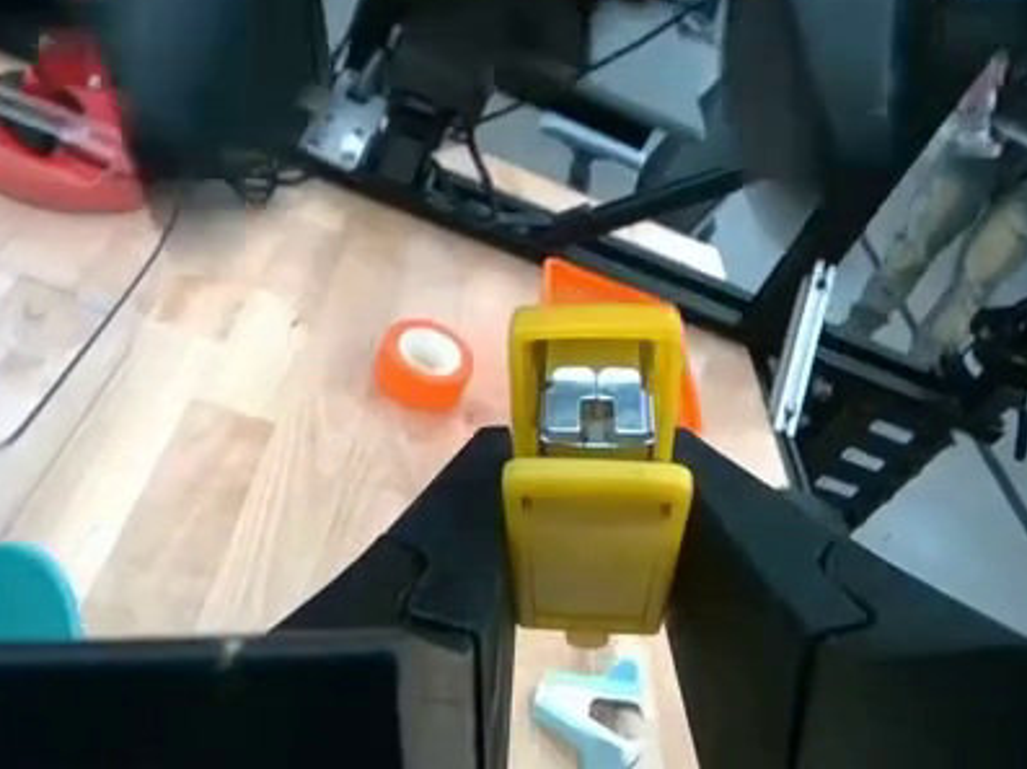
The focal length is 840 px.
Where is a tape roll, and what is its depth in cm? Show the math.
Location: (422, 366)
Opposite edges: (382, 345), (465, 386)
Size in pixels = sqrt((465 - 382)^2 + (386 - 345)^2) = 93 px
Physical size: about 5.9 cm
Depth = focal length * physical size / size in pixels = 840 * 5.9 / 93 = 53.3 cm
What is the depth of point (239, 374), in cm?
49.0
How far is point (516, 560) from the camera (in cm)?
8.3
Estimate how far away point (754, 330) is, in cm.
76.1
